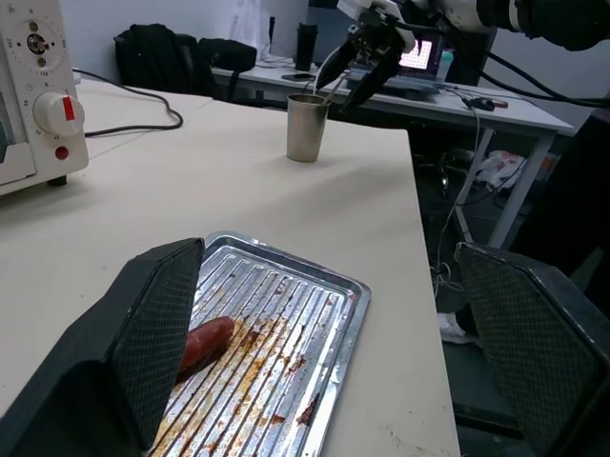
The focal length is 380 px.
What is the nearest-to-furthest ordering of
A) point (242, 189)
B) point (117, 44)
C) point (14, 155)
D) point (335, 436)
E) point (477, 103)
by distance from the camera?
point (335, 436)
point (14, 155)
point (242, 189)
point (117, 44)
point (477, 103)

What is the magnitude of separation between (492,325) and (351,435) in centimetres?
14.4

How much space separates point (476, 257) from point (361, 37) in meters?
0.419

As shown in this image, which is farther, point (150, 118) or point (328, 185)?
point (150, 118)

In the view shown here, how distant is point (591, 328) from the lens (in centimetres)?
6.1

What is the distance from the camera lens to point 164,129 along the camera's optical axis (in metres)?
0.606

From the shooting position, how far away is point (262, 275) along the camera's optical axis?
0.971 feet

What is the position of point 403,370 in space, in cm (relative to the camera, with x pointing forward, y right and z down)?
(23.8, 6.6, 9.1)

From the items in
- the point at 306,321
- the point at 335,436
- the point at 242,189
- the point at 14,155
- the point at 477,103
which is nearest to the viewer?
the point at 335,436

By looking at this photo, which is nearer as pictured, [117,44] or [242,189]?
[242,189]

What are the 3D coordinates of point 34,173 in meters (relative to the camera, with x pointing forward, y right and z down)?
(0.343, -0.244, -0.052)

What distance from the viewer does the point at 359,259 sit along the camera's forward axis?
0.344 m

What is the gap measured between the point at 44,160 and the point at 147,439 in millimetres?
365

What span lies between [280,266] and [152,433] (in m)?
0.239

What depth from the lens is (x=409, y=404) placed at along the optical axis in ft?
0.716

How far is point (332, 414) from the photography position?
0.202 metres

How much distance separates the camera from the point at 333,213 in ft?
1.373

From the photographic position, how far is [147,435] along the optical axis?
68 millimetres

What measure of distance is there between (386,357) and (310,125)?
1.182 feet

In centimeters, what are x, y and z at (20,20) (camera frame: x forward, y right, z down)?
(29.5, -22.1, -16.6)

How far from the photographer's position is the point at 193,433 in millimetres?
185

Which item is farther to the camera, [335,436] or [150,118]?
[150,118]

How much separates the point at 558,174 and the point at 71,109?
3.267ft
